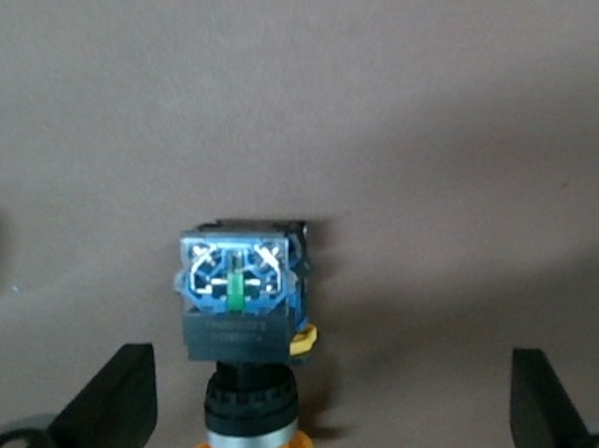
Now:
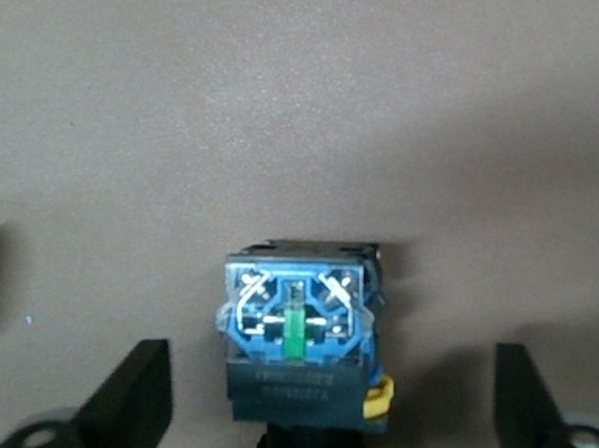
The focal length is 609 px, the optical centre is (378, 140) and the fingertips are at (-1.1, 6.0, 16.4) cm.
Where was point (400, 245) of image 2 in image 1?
[323, 221]
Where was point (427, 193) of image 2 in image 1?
[344, 180]
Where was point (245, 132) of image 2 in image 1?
[195, 132]
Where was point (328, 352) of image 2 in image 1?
[262, 305]
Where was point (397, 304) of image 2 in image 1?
[320, 268]
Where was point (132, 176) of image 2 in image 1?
[101, 168]
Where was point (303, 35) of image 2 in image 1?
[242, 53]
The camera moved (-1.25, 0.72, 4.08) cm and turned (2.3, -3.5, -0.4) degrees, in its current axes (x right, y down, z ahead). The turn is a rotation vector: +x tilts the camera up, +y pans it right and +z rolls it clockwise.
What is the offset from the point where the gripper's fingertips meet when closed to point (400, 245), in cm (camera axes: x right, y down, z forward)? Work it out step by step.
Match in image 1: (323, 221)
Lens distortion: small
Without the rotation = (323, 221) rotated by (-2.3, 3.5, 0.4) degrees = (359, 245)
Shift in x = 359 − 400 = -41 px
Pixels from centre = 359 − 378 = -19 px
Depth = (focal length × move right − pixels from centre × move ahead) ÷ shift = (609 × (-1.25) − (-19) × 4.08) ÷ (-41) = (-761.25 − (-77.52)) ÷ (-41) = -683.73 ÷ (-41) = 16.7 cm
Right of the camera = (x − centre x) × depth ÷ focal length = (400 − 378) × 16.7 ÷ 609 = 0.6 cm
Down from the camera = (y − centre y) × depth ÷ focal length = (245 − 140) × 16.7 ÷ 609 = 2.9 cm
From the fingertips = (right, down, depth) − fingertips = (0.6, 2.9, 16.7) − (-1.1, 6.0, 16.4) = (1.7, -3.1, 0.3) cm
If I closed now, would that point be between the fingertips? no
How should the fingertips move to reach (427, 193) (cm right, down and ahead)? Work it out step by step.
Match in image 1: (344, 180)
Lens distortion: small
Without the rotation = (344, 180) rotated by (-2.3, 3.5, 0.4) degrees = (381, 204)
Shift in x = 381 − 427 = -46 px
Pixels from centre = 381 − 378 = 3 px
Depth = (focal length × move right − pixels from centre × move ahead) ÷ shift = (609 × (-1.25) − 3 × 4.08) ÷ (-46) = (-761.25 − 12.24) ÷ (-46) = -773.49 ÷ (-46) = 16.8 cm
Right of the camera = (x − centre x) × depth ÷ focal length = (427 − 378) × 16.8 ÷ 609 = 1.4 cm
Down from the camera = (y − centre y) × depth ÷ focal length = (193 − 140) × 16.8 ÷ 609 = 1.5 cm
From the fingertips = (right, down, depth) − fingertips = (1.4, 1.5, 16.8) − (-1.1, 6.0, 16.4) = (2.5, -4.5, 0.4) cm
If I closed now, would that point be between the fingertips? no
